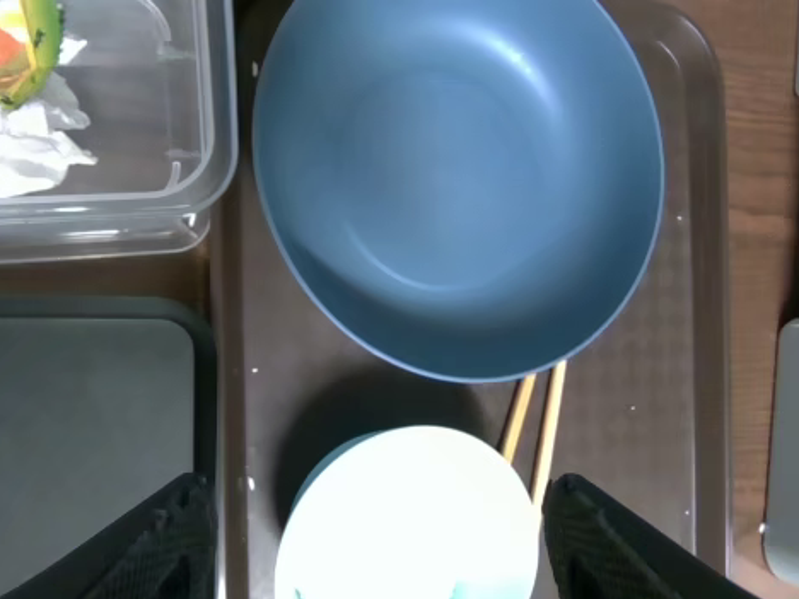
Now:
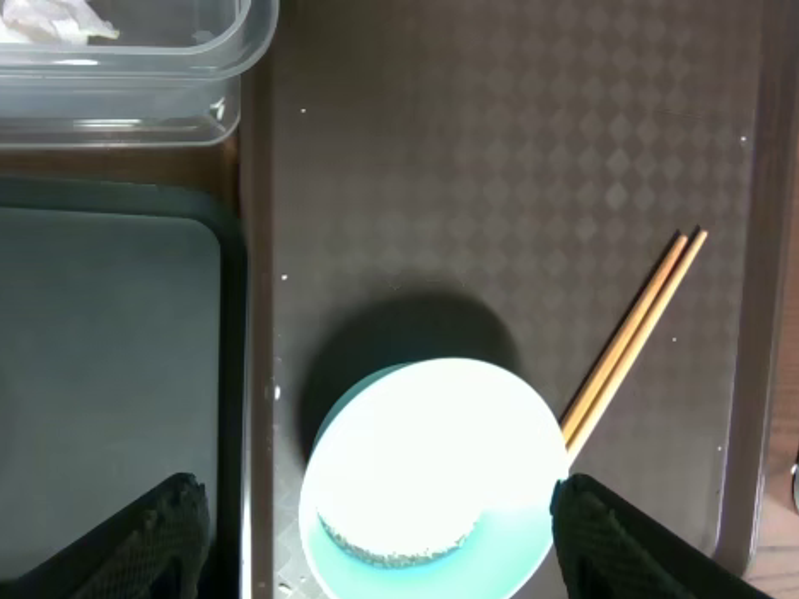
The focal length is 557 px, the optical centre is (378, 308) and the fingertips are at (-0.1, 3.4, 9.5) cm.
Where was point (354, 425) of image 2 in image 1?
[328, 495]
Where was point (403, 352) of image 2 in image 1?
[371, 430]
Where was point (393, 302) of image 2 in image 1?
[359, 386]
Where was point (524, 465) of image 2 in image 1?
[494, 533]
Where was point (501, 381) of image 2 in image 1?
[470, 448]
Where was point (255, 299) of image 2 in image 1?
[226, 392]
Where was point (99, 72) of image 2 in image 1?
[78, 216]
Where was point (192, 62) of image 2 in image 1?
[160, 203]
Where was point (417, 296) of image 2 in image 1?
[382, 376]
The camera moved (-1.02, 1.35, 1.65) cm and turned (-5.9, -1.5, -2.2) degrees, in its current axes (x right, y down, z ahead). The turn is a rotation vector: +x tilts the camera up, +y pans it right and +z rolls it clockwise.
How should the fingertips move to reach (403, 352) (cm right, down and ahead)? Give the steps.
In image 1: (371, 430)
Lens distortion: small
Without the rotation = (371, 430) rotated by (5.9, 1.5, 2.2) degrees = (382, 371)
Shift in x = 382 - 403 = -21 px
Pixels from centre = 382 - 378 = 4 px
Depth = (focal length * move right - pixels from centre * move ahead) / shift = (557 * (-1.02) - 4 * 1.65) / (-21) = (-568.14 - 6.6) / (-21) = -574.74 / (-21) = 27.4 cm
Right of the camera = (x - centre x) * depth / focal length = (403 - 378) * 27.4 / 557 = 1.2 cm
Down from the camera = (y - centre y) * depth / focal length = (352 - 308) * 27.4 / 557 = 2.2 cm
Offset = (right, down, depth) - fingertips = (1.2, 2.2, 27.4) - (-0.1, 3.4, 9.5) = (1.3, -1.2, 17.9) cm
Between the fingers? no
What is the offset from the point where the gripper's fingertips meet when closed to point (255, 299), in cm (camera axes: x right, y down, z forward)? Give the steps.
In image 1: (226, 392)
Lens distortion: small
Without the rotation = (226, 392) rotated by (5.9, 1.5, 2.2) degrees = (241, 328)
Shift in y = 328 - 299 = 29 px
Pixels from centre = 328 - 308 = 20 px
Depth = (focal length * move down - pixels from centre * move ahead) / shift = (557 * 1.35 - 20 * 1.65) / 29 = (751.95 - 33) / 29 = 718.95 / 29 = 24.8 cm
Right of the camera = (x - centre x) * depth / focal length = (255 - 378) * 24.8 / 557 = -5.5 cm
Down from the camera = (y - centre y) * depth / focal length = (299 - 308) * 24.8 / 557 = -0.4 cm
Offset = (right, down, depth) - fingertips = (-5.5, -0.4, 24.8) - (-0.1, 3.4, 9.5) = (-5.4, -3.8, 15.3) cm
Between the fingers? no
